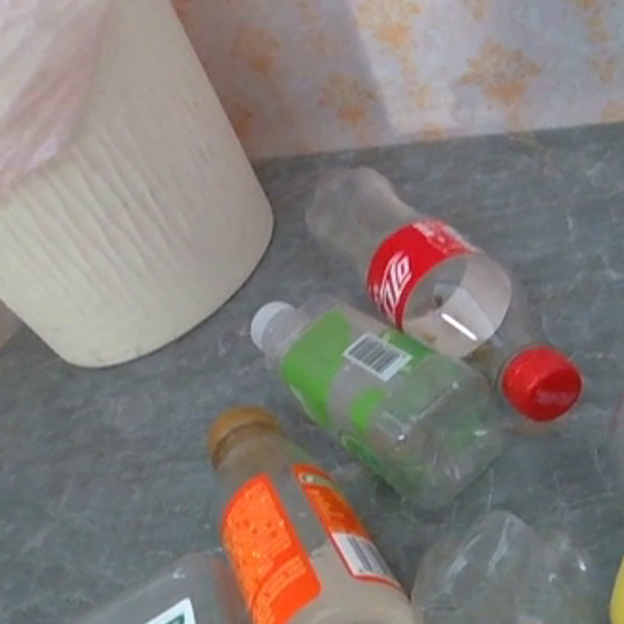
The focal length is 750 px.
(1) If the red-label bottle at (434, 276) is pushed straight away from the orange-label bottle at (299, 562), which way does the red-label bottle at (434, 276) slide in the image, left or right?
Solution: right
(2) If the camera were rotated 180 degrees about its viewing axis, would the green-label bottle at (377, 398) appear to the right of the gripper?
Solution: no
(3) Nudging the green-label bottle at (377, 398) sideways with fingers on its right side in the camera's view: away from the gripper or toward the gripper?
Solution: toward the gripper
(4) So that the arms' paths don't cross, which object should the right-hand arm in the image handle, the orange-label bottle at (299, 562) or the red-label bottle at (434, 276)?
Solution: the red-label bottle
(5) Sliding a ruler held flat across the picture from its bottom edge upward, which of the orange-label bottle at (299, 562) or the red-label bottle at (434, 276) does the ruler reach first?
Solution: the orange-label bottle
(6) Measuring in pixels up from the bottom edge of the photo, is the green-label bottle at (377, 398) at a greater height than the red-label bottle at (434, 276)?
Solution: no
